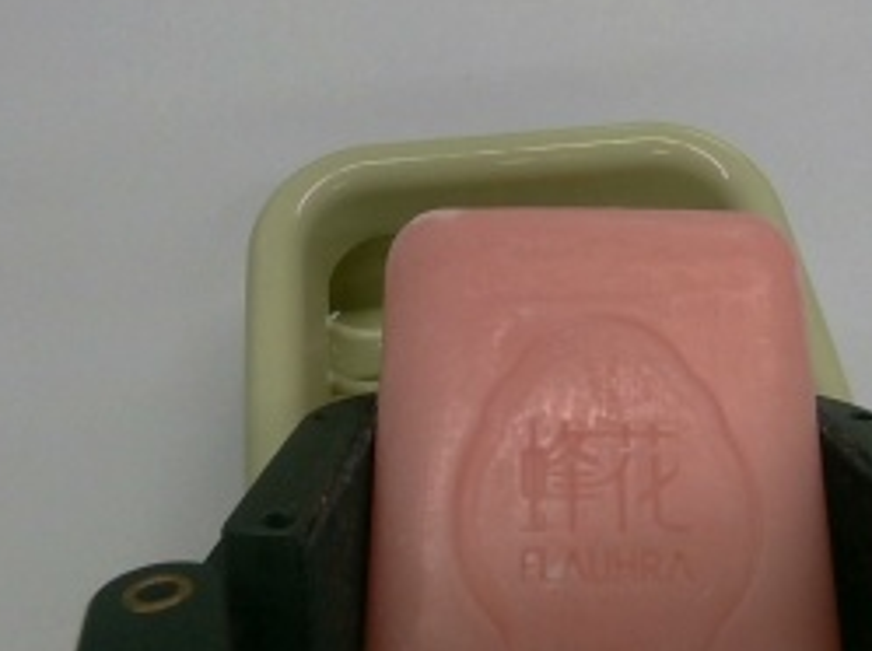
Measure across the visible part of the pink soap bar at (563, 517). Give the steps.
Real size: about 4.7 cm
Opposite edges: (376, 517), (821, 517)
Apparent size = 821 - 376 = 445 px
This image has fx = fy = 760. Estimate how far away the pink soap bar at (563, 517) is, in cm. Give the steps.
Distance from the camera = focal length * real size / apparent size = 760 * 4.7 / 445 = 8.0 cm
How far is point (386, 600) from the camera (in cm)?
7.8
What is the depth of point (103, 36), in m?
0.173
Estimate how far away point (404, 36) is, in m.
0.175
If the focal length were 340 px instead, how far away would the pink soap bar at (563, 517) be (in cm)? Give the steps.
Distance from the camera = focal length * real size / apparent size = 340 * 4.7 / 445 = 3.6 cm
